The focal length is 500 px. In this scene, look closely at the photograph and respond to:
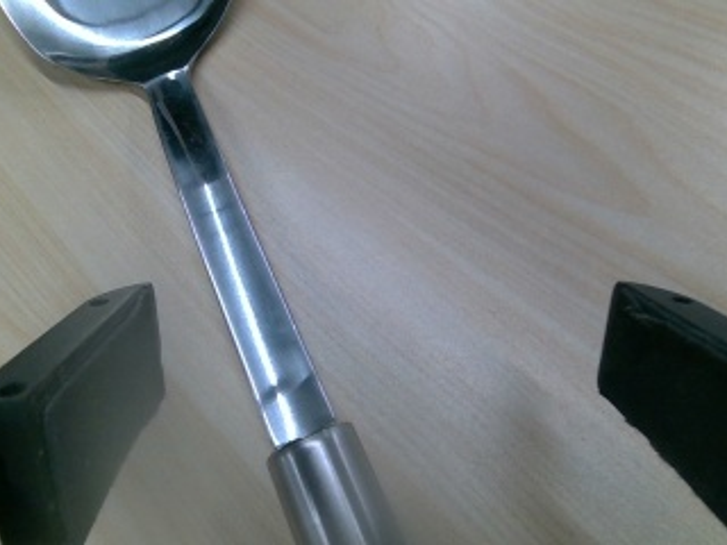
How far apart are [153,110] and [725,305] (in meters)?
0.191

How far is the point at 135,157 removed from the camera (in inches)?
6.72

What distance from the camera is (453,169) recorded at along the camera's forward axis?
16.0 centimetres

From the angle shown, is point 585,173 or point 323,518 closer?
point 323,518

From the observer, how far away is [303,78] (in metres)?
0.180

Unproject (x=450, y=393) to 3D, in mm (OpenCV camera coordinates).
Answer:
(23, 32, 132)

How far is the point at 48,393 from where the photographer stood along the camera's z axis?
5.9cm

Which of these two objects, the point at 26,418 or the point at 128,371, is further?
the point at 128,371

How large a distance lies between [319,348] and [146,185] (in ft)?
0.279

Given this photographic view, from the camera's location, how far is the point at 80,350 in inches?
2.68

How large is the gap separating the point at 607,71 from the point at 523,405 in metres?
0.118

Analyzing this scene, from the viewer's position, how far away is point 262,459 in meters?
0.128

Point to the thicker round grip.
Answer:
(332, 487)

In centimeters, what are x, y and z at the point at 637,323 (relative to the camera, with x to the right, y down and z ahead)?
(4.6, 0.9, 8.6)

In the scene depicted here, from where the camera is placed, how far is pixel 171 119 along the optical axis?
17.2cm

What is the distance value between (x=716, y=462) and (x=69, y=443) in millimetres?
90

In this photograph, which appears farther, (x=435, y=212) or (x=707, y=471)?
(x=435, y=212)

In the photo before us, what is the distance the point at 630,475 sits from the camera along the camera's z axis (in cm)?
12.2
